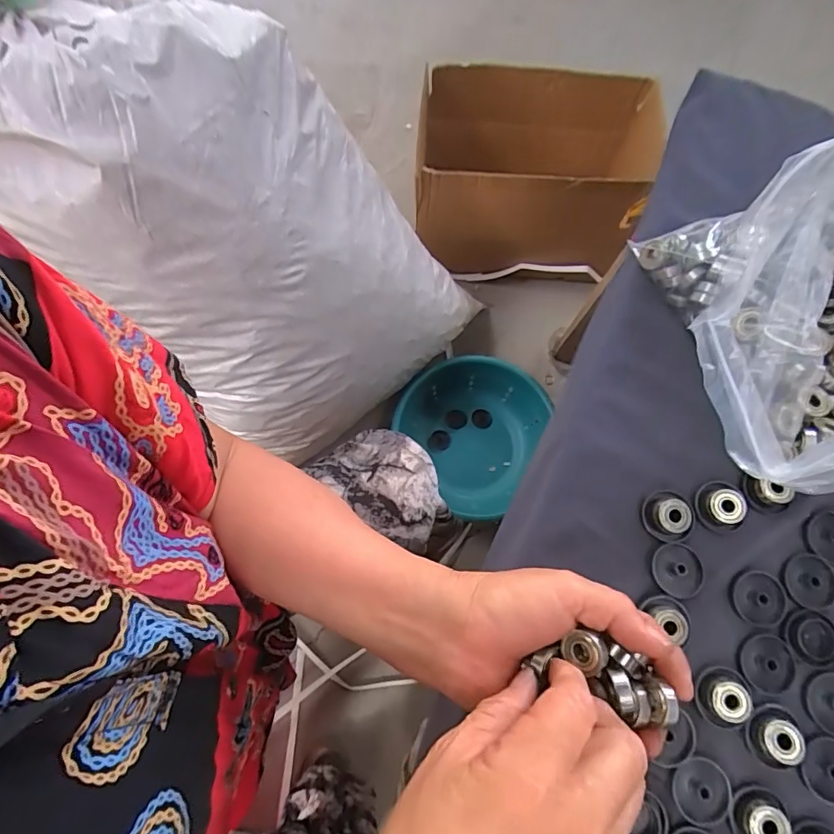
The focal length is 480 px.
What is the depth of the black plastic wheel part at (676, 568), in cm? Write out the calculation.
Edge pixels: (676, 543), (676, 598)
True span ≈ 3.6 cm
Span in pixels = 598 − 543 = 55 px
Depth = focal length × true span ÷ span in pixels = 480 × 3.6 ÷ 55 = 31.4 cm
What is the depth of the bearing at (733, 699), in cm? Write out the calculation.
Edge pixels: (730, 680), (730, 724)
True span ≈ 2.6 cm
Span in pixels = 724 − 680 = 44 px
Depth = focal length × true span ÷ span in pixels = 480 × 2.6 ÷ 44 = 28.4 cm
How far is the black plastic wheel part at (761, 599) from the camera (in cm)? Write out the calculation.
Edge pixels: (758, 570), (758, 627)
True span ≈ 3.6 cm
Span in pixels = 627 − 570 = 57 px
Depth = focal length × true span ÷ span in pixels = 480 × 3.6 ÷ 57 = 30.3 cm
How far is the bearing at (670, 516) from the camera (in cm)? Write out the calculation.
Edge pixels: (652, 516), (692, 516)
True span ≈ 2.6 cm
Span in pixels = 692 − 652 = 40 px
Depth = focal length × true span ÷ span in pixels = 480 × 2.6 ÷ 40 = 31.2 cm
